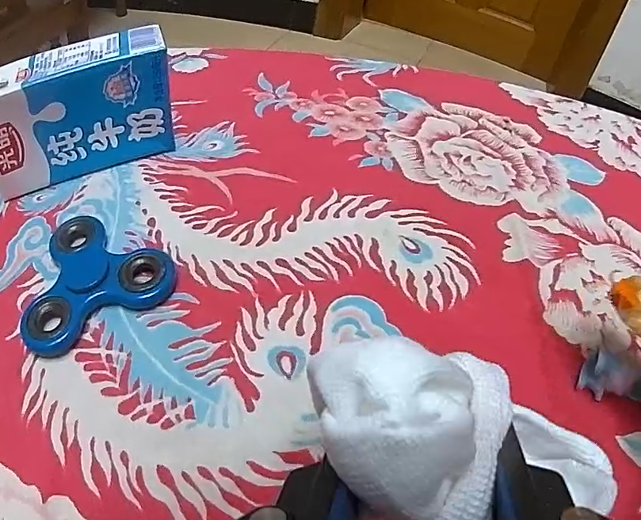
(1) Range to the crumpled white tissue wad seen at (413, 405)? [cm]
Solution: 8.8 centimeters
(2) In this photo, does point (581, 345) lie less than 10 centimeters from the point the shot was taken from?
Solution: No
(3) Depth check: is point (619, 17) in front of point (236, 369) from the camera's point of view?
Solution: No
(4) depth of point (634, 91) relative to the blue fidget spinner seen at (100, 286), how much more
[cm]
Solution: 117.6 centimeters
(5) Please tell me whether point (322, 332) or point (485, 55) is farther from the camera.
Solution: Point (485, 55)
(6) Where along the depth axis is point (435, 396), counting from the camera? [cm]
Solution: 8.9 centimeters
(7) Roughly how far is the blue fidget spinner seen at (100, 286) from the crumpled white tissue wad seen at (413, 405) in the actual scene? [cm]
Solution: 15.1 centimeters
